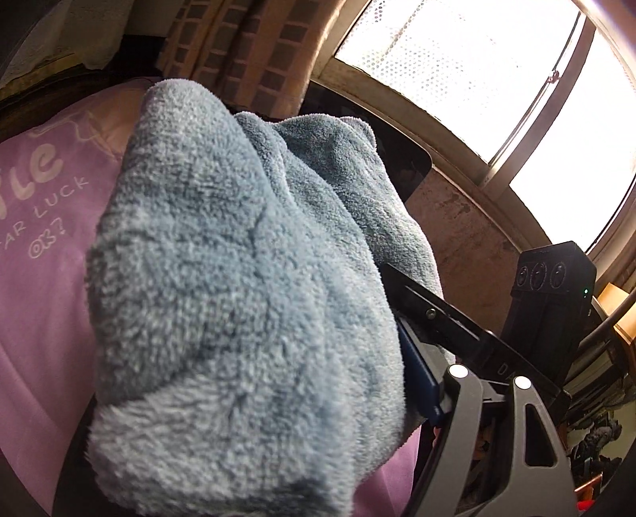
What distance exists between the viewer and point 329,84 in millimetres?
460

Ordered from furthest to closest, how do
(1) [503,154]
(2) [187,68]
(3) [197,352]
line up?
(1) [503,154], (2) [187,68], (3) [197,352]

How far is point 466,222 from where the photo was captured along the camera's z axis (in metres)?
0.457

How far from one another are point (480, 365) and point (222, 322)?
115 millimetres

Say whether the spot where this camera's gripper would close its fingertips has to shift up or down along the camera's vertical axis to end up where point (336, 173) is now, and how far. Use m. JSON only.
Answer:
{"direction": "up", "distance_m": 0.089}

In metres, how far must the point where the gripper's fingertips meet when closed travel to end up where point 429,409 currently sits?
0.076

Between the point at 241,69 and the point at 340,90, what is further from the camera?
the point at 340,90

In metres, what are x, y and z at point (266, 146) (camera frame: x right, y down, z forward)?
(-0.020, -0.046, 0.090)

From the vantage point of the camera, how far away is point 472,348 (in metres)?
0.092

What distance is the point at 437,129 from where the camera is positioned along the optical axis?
17.96 inches

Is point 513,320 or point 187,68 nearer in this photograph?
point 513,320

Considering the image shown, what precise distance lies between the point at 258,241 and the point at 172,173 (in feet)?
0.096

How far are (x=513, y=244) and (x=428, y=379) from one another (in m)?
0.598

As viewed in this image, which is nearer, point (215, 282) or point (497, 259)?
point (215, 282)

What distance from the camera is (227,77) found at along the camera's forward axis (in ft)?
1.027

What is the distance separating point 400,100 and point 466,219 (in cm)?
30.5

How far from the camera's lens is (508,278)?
0.503 m

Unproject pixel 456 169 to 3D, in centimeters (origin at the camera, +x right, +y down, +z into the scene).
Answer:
(32.6, -21.3, 47.2)

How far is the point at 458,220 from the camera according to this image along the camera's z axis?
45.9 centimetres

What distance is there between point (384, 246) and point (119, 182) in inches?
4.92

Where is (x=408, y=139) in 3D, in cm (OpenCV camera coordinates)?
(17.6, -22.9, 39.8)

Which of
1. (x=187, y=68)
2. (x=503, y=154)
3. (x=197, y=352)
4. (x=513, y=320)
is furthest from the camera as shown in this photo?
(x=503, y=154)

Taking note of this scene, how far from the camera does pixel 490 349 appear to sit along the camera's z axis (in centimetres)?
8.9

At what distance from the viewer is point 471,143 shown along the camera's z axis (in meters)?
0.461

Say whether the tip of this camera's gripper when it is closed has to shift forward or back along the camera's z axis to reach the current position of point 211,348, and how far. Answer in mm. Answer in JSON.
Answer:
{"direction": "back", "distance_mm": 85}

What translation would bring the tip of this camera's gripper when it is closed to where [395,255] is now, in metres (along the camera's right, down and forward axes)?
(0.045, -0.038, 0.000)

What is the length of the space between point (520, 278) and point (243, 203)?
195mm
